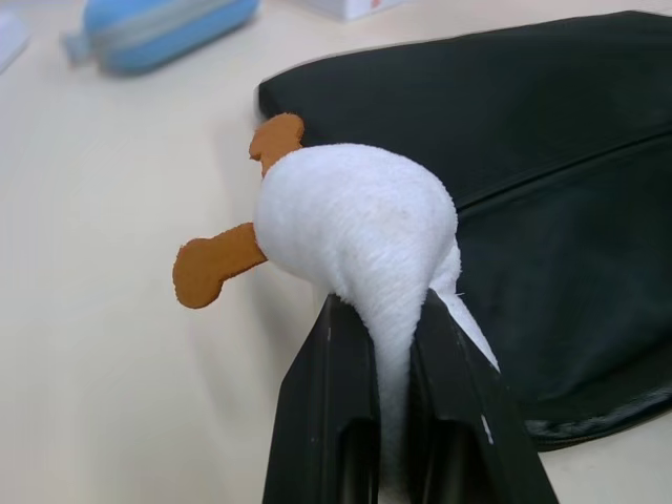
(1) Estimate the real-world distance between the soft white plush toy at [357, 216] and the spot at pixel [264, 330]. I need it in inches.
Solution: Straight line: 4.6in.
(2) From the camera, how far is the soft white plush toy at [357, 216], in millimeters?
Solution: Looks like 73mm.
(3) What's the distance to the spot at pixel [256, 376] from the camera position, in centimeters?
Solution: Close to 16.3cm.
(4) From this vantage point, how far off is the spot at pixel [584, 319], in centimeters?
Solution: Estimated at 15.2cm.
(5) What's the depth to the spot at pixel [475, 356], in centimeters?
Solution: Estimated at 6.2cm.
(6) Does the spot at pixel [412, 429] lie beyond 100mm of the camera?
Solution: No.
